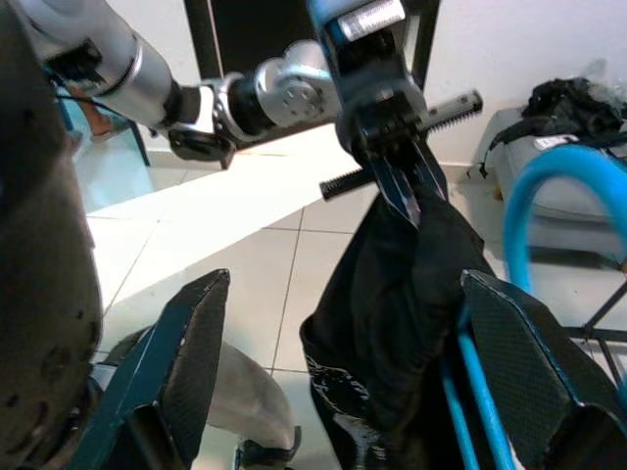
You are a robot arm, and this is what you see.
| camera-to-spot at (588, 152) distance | 0.096 m |
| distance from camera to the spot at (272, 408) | 0.563 m |
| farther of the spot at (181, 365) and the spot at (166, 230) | the spot at (166, 230) |
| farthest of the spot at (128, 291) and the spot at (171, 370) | the spot at (128, 291) |
